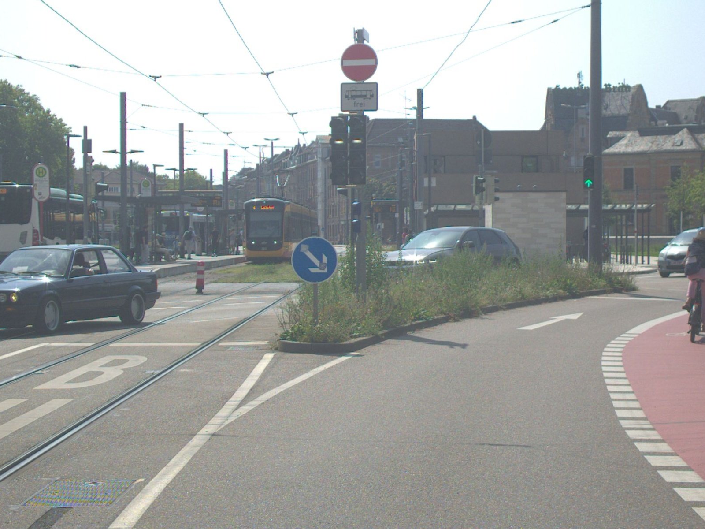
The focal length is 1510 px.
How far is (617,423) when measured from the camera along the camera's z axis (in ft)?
40.3

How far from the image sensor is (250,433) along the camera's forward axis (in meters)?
11.3

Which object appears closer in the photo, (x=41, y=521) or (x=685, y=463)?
(x=41, y=521)

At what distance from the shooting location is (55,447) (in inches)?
413

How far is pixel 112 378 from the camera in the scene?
15218 mm

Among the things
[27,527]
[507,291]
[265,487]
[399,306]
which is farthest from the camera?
[507,291]

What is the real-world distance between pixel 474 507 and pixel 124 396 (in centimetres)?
562

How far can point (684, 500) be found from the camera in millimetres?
8670

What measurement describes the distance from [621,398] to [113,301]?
11.6 metres

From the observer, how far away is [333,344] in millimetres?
18987

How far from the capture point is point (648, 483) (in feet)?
30.7

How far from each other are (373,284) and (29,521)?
1558 centimetres

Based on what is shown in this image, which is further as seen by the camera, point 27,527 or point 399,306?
point 399,306

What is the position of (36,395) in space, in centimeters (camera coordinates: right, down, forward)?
(-286, 118, 1371)

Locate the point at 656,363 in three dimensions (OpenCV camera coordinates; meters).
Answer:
(3.55, 1.16, 17.60)

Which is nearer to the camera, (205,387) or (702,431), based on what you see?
(702,431)

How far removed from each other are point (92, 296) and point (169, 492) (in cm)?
1498

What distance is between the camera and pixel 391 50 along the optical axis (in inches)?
910

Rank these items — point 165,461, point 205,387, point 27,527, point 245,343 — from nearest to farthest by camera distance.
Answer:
point 27,527 → point 165,461 → point 205,387 → point 245,343

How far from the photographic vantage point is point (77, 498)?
8.52 meters

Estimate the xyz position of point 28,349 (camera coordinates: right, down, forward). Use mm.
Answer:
(-4041, 1051, 18863)

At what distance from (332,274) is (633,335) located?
5.38 meters

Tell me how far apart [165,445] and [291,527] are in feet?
10.1
